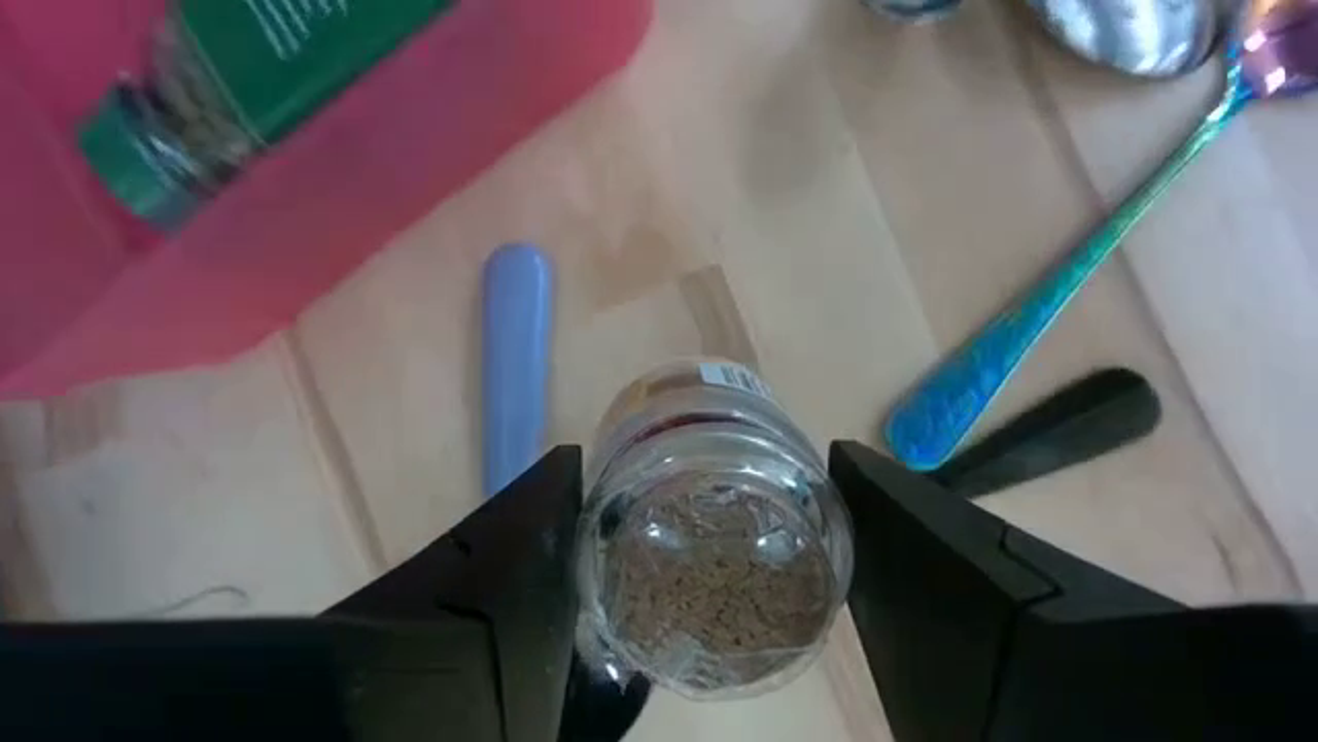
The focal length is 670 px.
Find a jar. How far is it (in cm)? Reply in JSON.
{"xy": [715, 524], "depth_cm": 8.3}
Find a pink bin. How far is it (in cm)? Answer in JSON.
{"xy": [130, 299], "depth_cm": 13.0}
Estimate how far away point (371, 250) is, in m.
0.185
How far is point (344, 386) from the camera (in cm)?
18.9
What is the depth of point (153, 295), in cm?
13.4
